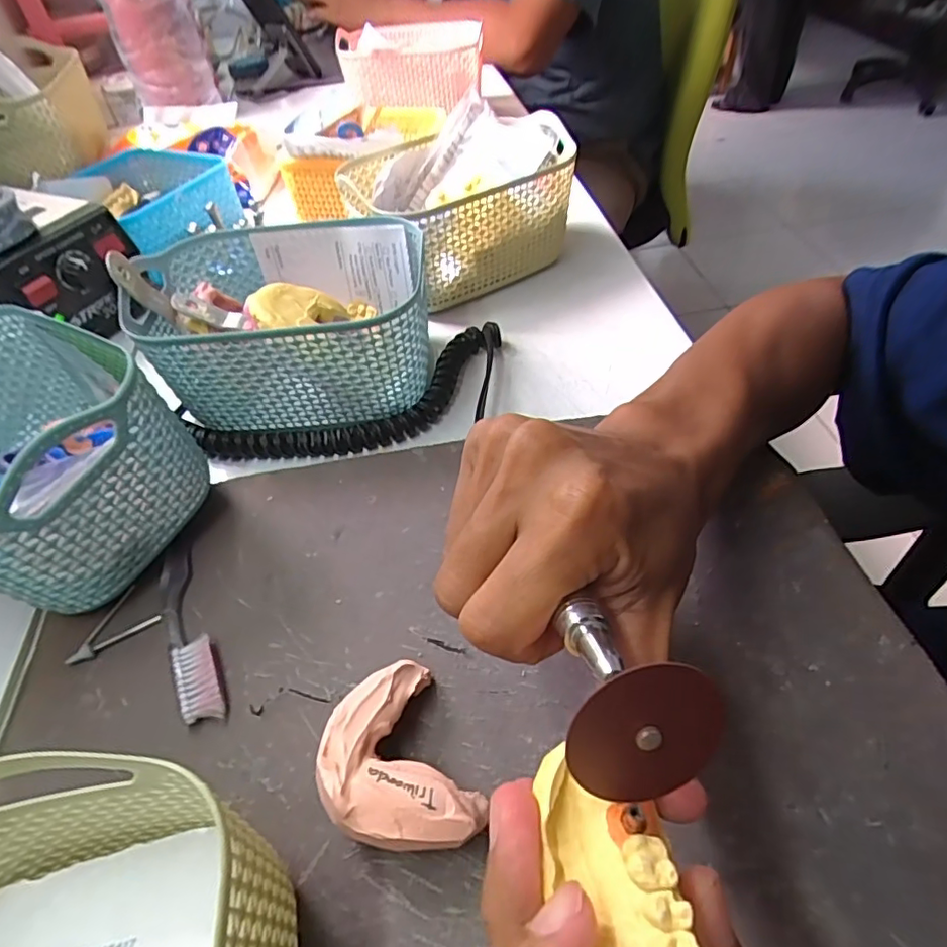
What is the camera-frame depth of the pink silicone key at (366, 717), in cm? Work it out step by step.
Edge pixels: (376, 671), (455, 848)
True span parallel to the image plane ≈ 7.3 cm
Apparent span = √((455 - 376)² + (848 - 671)²) = 194 px
Focal length ≈ 570 px
Depth = focal length · true span / apparent span = 570 · 7.3 / 194 = 21.4 cm
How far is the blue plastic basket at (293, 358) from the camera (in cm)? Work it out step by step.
Edge pixels: (121, 328), (426, 305)
True span parallel to the image plane ≈ 19.4 cm
Apparent span = √((426 - 121)² + (328 - 305)²) = 306 px
Depth = focal length · true span / apparent span = 570 · 19.4 / 306 = 36.1 cm
